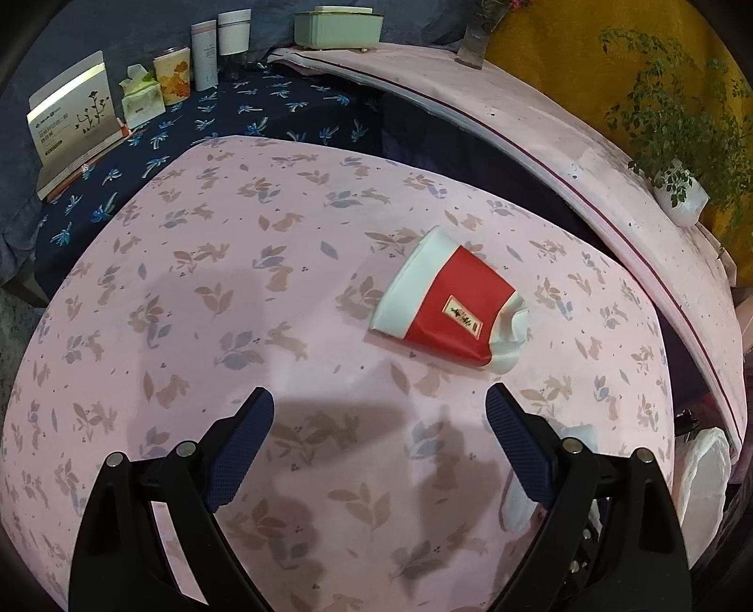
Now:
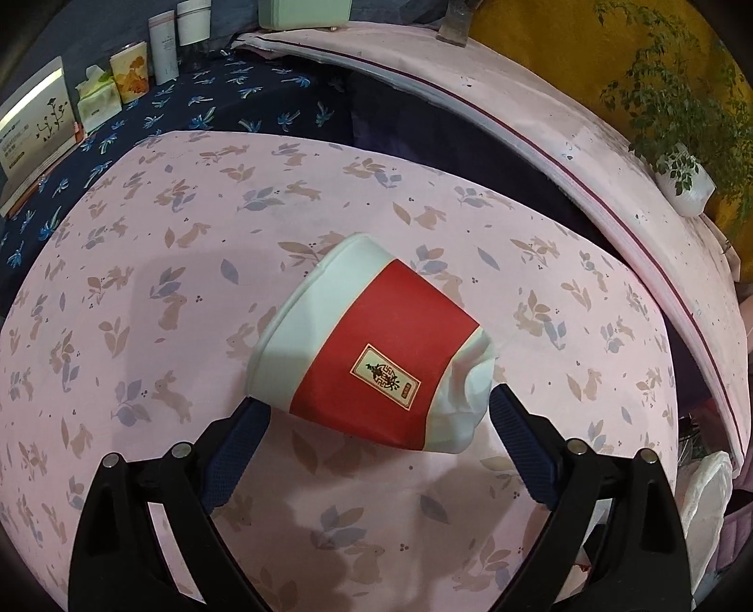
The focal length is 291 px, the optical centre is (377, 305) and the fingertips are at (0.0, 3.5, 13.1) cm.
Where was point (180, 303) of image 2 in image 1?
[286, 272]
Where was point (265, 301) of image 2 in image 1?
[363, 272]
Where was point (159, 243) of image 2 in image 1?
[253, 226]
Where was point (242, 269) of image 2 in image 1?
[339, 249]
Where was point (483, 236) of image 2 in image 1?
[509, 237]
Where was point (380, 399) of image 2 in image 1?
[461, 329]
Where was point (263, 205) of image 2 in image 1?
[346, 204]
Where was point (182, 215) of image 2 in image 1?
[272, 206]
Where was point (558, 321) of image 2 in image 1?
[566, 300]
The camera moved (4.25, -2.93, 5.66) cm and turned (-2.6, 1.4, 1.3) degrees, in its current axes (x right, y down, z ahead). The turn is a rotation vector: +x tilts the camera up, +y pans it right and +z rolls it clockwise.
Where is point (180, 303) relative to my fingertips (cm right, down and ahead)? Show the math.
In image 1: (286, 272)
Lens distortion: too large to triangulate
Depth: about 13.7 cm
Right of the camera: about -11.2 cm
Down from the camera: about -0.1 cm
From the fingertips = (right, down, depth) - fingertips = (-11.2, -0.1, 13.7) - (0.0, 3.5, 13.1) = (-11.2, -3.6, 0.6) cm
Would closing now pinch that exact spot? no
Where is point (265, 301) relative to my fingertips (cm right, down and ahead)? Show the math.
In image 1: (363, 272)
Lens distortion: too large to triangulate
Depth: about 14.4 cm
Right of the camera: about -5.9 cm
Down from the camera: about -0.2 cm
From the fingertips = (right, down, depth) - fingertips = (-5.9, -0.2, 14.4) - (0.0, 3.5, 13.1) = (-5.9, -3.7, 1.3) cm
Would closing now pinch that exact spot? no
